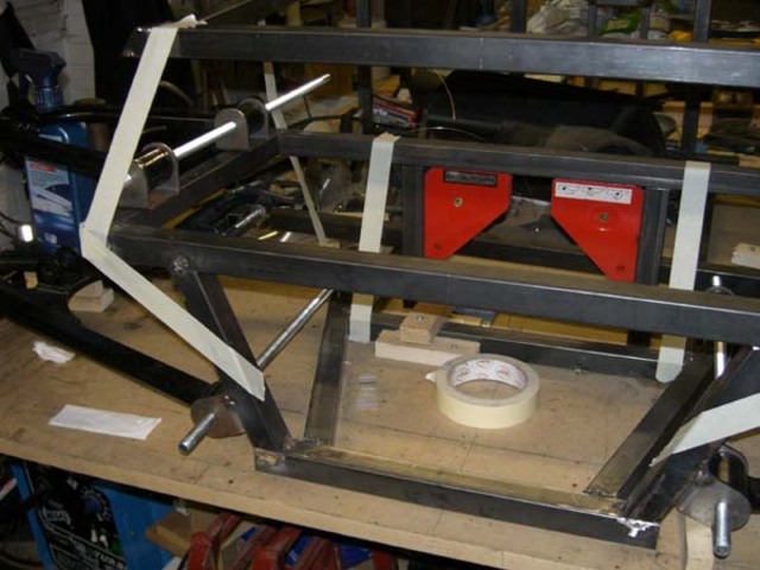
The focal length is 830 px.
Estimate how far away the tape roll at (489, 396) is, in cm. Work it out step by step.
Opposite edges: (425, 377), (539, 377)
True size parallel to the image plane ≈ 11.2 cm
Size in the image = 539 − 425 = 114 px
Depth = focal length × true size ÷ size in the image = 830 × 11.2 ÷ 114 = 81.5 cm
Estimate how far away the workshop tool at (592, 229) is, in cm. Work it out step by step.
Opposite edges: (609, 183), (609, 278)
True size parallel to the image plane ≈ 10.7 cm
Size in the image = 278 − 183 = 95 px
Depth = focal length × true size ÷ size in the image = 830 × 10.7 ÷ 95 = 93.5 cm
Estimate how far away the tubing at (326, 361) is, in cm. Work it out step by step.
Opposite edges: (343, 292), (317, 444)
True size parallel to the image plane ≈ 15.9 cm
Size in the image = √((343 − 317)² + (444 − 292)²) = 154 px
Depth = focal length × true size ÷ size in the image = 830 × 15.9 ÷ 154 = 85.7 cm
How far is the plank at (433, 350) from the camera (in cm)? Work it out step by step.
Opposite edges: (377, 338), (479, 352)
True size parallel to the image plane ≈ 11.3 cm
Size in the image = √((479 − 377)² + (352 − 338)²) = 103 px
Depth = focal length × true size ÷ size in the image = 830 × 11.3 ÷ 103 = 91.1 cm
